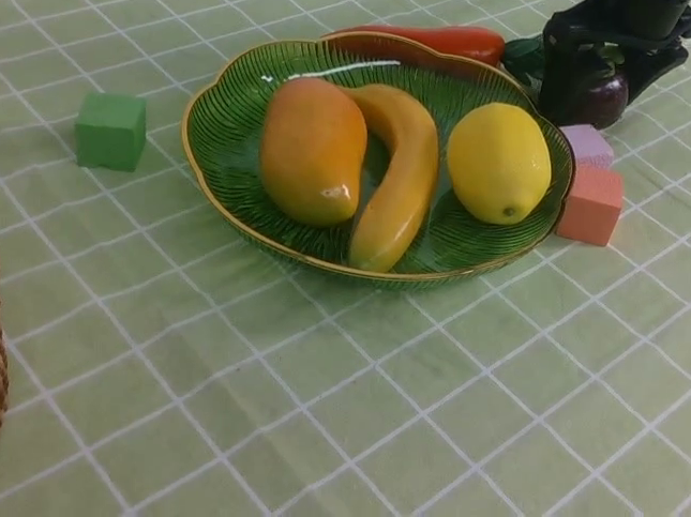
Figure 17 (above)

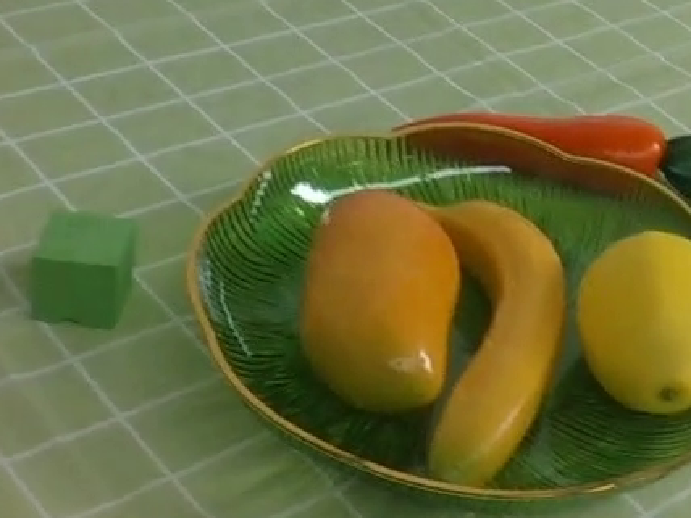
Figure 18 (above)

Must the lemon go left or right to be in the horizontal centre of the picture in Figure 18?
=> Left.
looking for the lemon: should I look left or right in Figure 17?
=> Right.
